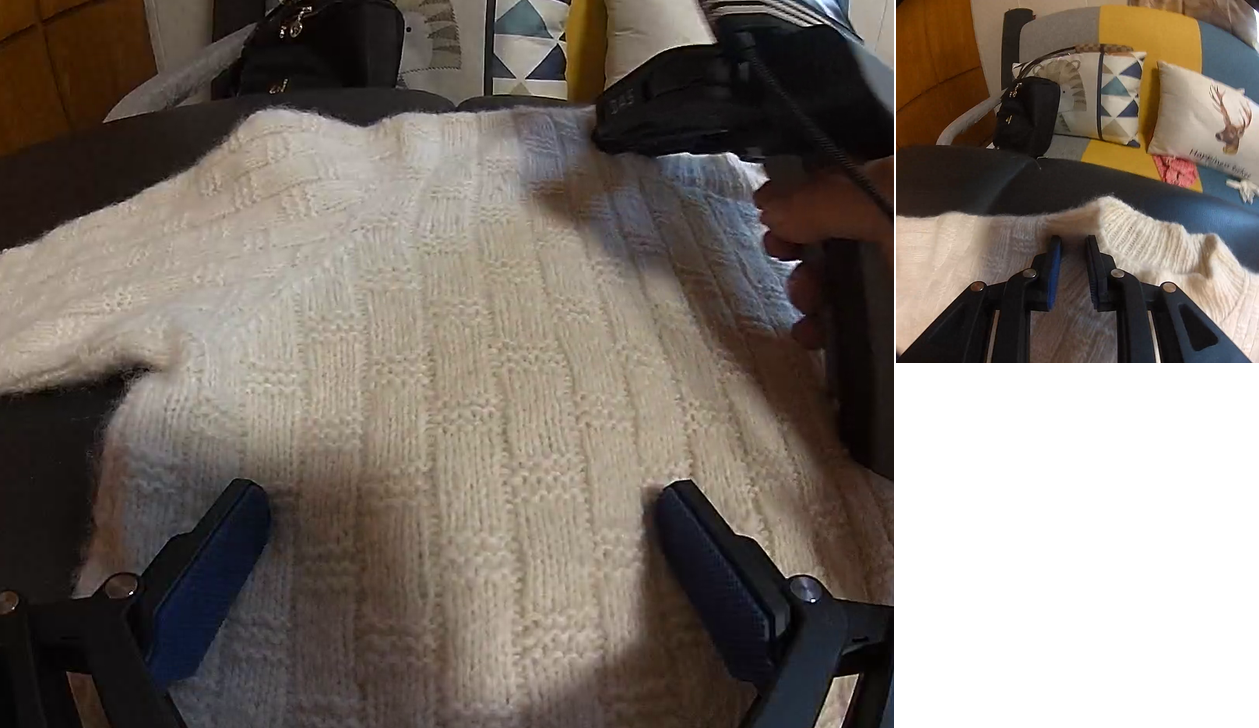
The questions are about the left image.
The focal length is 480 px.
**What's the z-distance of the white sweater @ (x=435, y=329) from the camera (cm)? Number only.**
13.2

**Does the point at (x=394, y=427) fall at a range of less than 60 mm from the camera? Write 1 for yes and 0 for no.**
0

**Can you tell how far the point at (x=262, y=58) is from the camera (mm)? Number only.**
567

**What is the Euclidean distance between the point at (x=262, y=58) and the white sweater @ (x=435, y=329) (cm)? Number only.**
67.8

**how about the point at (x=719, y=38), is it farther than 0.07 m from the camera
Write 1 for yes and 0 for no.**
1

